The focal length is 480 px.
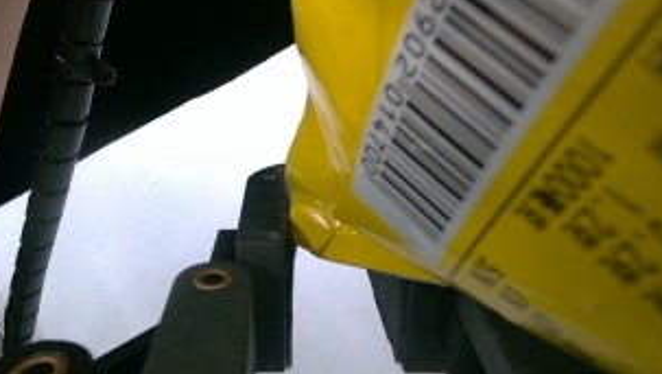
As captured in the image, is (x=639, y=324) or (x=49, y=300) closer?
(x=639, y=324)

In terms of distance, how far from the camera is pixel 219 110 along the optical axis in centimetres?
36.4

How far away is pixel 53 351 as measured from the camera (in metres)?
0.06

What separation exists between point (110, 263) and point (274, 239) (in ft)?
0.77

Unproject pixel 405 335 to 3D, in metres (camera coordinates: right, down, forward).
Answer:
(0.013, 0.026, 0.086)

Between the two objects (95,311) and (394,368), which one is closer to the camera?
(394,368)

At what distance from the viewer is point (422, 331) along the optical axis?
8.5 centimetres

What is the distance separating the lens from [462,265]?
0.218 ft

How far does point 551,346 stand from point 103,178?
1.081 feet

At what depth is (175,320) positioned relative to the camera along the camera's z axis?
0.06m

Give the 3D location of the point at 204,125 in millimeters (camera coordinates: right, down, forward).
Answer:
(-97, -47, 354)

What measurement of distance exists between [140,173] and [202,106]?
0.08 meters

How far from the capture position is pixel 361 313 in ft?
0.77

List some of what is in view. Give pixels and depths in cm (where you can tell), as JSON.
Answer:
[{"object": "bag", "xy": [529, 138], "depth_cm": 5.1}, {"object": "ribbed black cable", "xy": [64, 127]}]

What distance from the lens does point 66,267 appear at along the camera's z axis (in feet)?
0.92

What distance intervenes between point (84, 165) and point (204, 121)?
96 mm

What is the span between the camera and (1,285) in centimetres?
27.5
